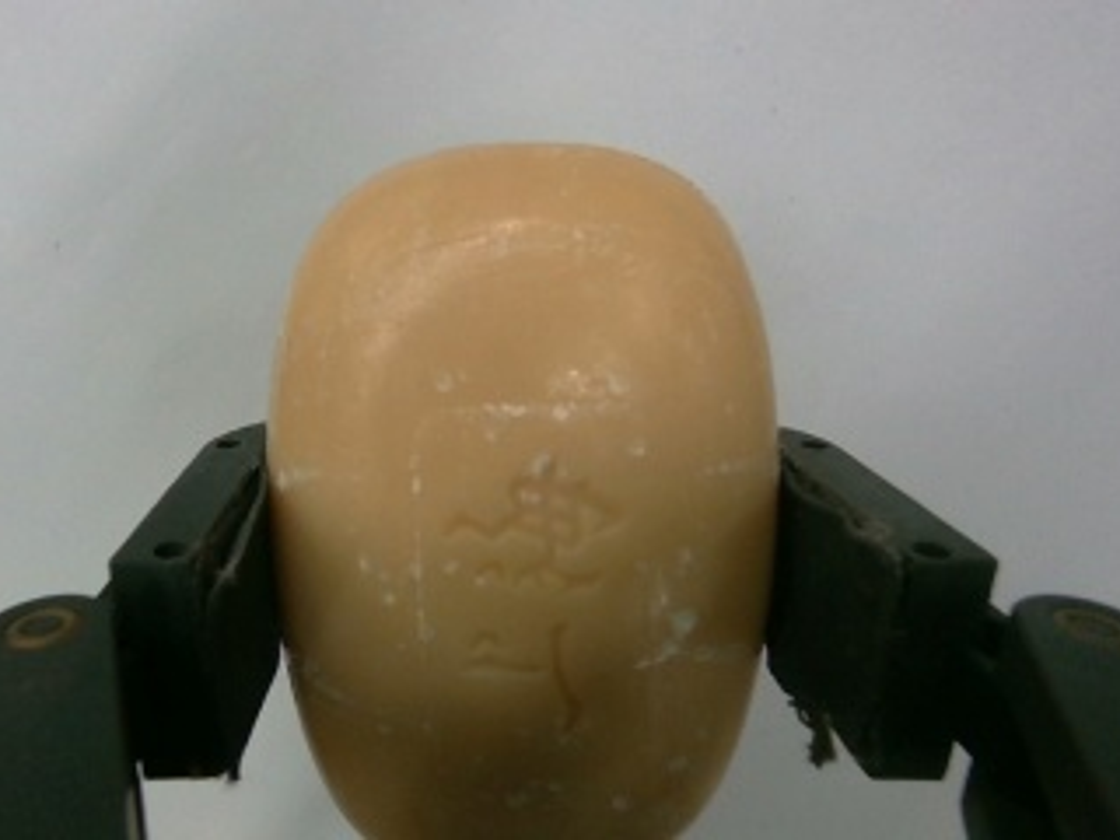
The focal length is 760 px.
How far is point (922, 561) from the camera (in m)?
0.068
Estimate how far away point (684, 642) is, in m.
0.080
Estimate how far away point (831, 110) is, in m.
0.147
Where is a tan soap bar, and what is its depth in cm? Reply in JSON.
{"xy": [519, 446], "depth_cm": 7.4}
